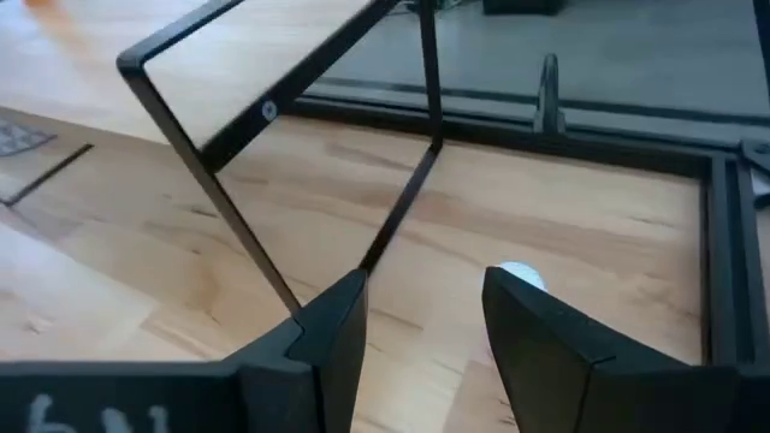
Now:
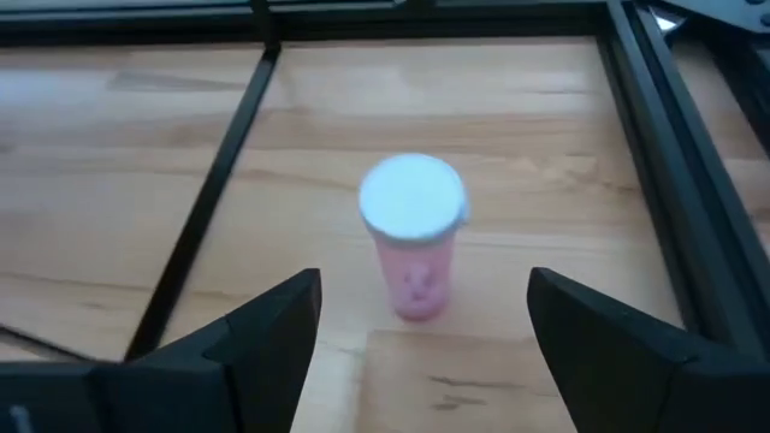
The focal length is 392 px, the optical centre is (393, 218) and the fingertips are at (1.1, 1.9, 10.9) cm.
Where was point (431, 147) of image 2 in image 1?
[539, 245]
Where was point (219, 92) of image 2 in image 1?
[395, 169]
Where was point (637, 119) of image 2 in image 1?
[710, 260]
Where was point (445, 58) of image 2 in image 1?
[565, 175]
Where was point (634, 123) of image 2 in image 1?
[708, 262]
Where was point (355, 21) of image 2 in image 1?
[501, 135]
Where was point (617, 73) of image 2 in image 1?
[706, 218]
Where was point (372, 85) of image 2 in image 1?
[504, 187]
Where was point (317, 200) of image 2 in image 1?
[450, 265]
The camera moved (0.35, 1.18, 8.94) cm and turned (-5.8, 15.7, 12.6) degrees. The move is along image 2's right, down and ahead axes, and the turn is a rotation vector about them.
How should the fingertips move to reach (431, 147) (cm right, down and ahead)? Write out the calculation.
Match in image 1: (539, 245)
Lens distortion: small
Corrected for the turn = (539, 245) rotated by (5.8, -15.7, -12.6) degrees = (424, 186)
Shift in y = 186 - 147 = 39 px
Pixels from centre = 186 - 218 = -32 px
Depth = (focal length * move down - pixels from centre * move ahead) / shift = (392 * 1.18 - (-32) * 8.94) / 39 = (462.56 - (-286.08)) / 39 = 748.64 / 39 = 19.2 cm
Right of the camera = (x - centre x) * depth / focal length = (431 - 393) * 19.2 / 392 = 1.9 cm
Down from the camera = (y - centre y) * depth / focal length = (147 - 218) * 19.2 / 392 = -3.5 cm
Offset = (right, down, depth) - fingertips = (1.9, -3.5, 19.2) - (1.1, 1.9, 10.9) = (0.8, -5.4, 8.3) cm
Would the fingertips close on that exact spot? no
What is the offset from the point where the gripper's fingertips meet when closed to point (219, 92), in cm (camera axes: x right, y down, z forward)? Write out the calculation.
Match in image 1: (395, 169)
Lens distortion: small
Corrected for the turn = (395, 169) rotated by (5.8, -15.7, -12.6) degrees = (269, 138)
Shift in x = 269 - 219 = 50 px
Pixels from centre = 269 - 393 = -124 px
Depth = (focal length * move right - pixels from centre * move ahead) / shift = (392 * 0.35 - (-124) * 8.94) / 50 = (137.2 - (-1108.56)) / 50 = 1245.76 / 50 = 24.9 cm
Right of the camera: about -11.2 cm
Down from the camera: about -8.2 cm
Offset = (right, down, depth) - fingertips = (-11.2, -8.2, 24.9) - (1.1, 1.9, 10.9) = (-12.3, -10.1, 14.0) cm
Would the fingertips close on that exact spot? no
